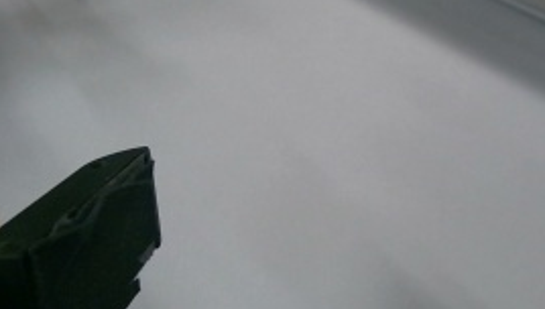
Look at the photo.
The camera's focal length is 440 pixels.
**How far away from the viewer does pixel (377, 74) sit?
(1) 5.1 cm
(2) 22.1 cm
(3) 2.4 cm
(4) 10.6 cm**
(2)

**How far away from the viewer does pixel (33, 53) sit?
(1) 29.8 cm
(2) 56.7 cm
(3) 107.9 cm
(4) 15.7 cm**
(1)

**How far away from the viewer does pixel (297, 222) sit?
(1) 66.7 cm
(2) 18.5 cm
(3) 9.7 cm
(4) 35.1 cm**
(2)

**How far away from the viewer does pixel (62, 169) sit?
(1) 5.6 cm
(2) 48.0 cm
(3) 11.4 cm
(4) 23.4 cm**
(4)

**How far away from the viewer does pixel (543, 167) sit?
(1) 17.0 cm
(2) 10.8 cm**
(1)

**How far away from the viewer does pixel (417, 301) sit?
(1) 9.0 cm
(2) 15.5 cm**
(2)

